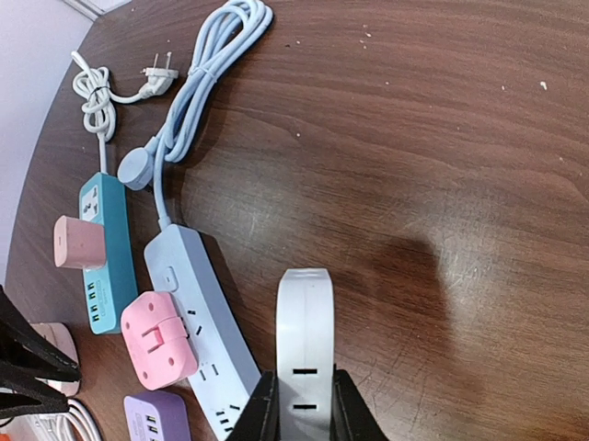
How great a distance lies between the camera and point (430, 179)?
17.8 centimetres

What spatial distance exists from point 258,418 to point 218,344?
0.426 ft

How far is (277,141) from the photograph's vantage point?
0.743ft

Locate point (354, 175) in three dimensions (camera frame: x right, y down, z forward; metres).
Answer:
(0.036, -0.028, 0.198)

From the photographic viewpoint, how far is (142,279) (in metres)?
0.26

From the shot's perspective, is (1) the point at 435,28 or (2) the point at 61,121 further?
(2) the point at 61,121

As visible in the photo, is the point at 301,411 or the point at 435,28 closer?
the point at 301,411

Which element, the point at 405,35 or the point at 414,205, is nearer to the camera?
the point at 414,205

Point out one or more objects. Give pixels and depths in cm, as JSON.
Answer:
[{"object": "teal strip", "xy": [110, 249], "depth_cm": 25.0}, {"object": "white plug", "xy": [304, 341], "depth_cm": 8.4}, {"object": "pink adapter", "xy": [78, 241], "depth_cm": 21.8}]

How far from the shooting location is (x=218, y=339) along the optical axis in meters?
0.18

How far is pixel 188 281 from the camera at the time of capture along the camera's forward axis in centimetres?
20.2

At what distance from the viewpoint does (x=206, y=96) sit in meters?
0.25

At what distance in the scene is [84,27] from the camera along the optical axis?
0.50 m

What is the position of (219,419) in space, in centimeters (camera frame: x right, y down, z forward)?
(-5.3, 13.4, 17.3)

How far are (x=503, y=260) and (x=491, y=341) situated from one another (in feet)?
0.15

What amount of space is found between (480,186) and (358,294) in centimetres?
9.9

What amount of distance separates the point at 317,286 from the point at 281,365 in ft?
0.09

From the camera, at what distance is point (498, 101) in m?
0.17
